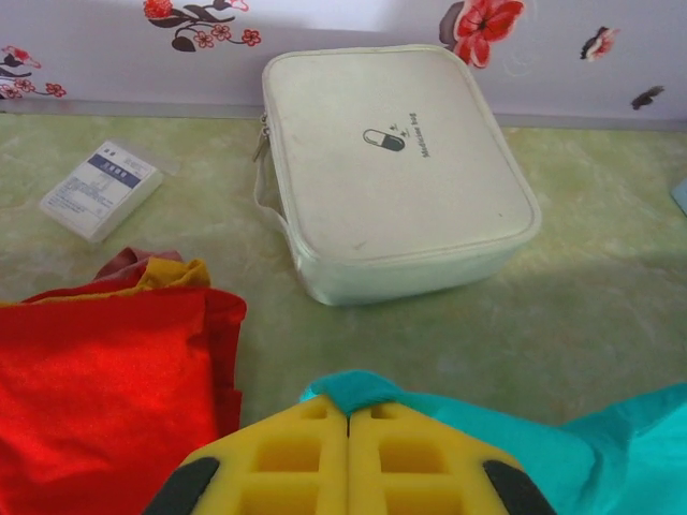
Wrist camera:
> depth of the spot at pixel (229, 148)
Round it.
19 in
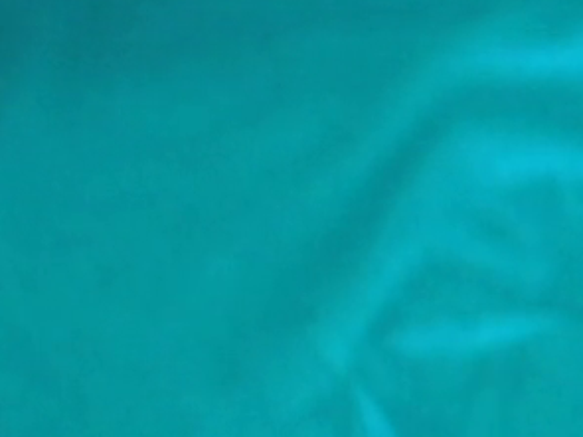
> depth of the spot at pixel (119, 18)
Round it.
9 in
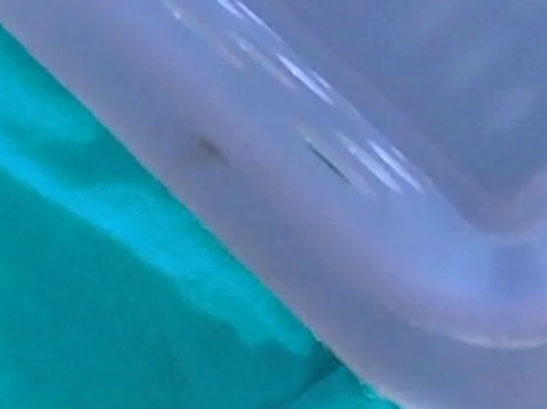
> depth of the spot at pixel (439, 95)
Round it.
5 in
